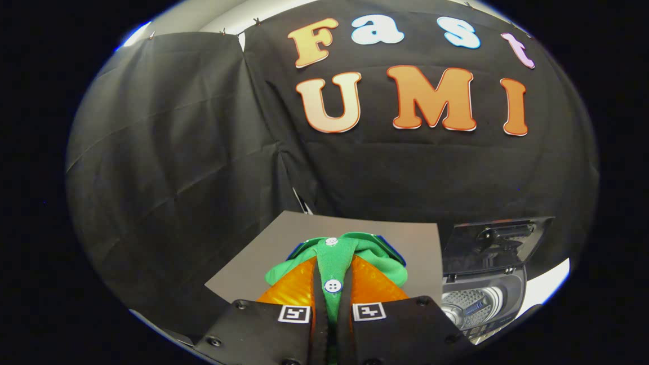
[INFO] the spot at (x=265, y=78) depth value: 89.7 cm
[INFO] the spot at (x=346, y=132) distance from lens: 88.5 cm
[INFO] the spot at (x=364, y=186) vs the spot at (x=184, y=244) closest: the spot at (x=184, y=244)
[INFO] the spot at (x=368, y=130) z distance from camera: 82.7 cm
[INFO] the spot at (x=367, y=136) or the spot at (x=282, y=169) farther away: the spot at (x=282, y=169)
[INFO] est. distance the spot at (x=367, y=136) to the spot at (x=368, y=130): 3.3 cm
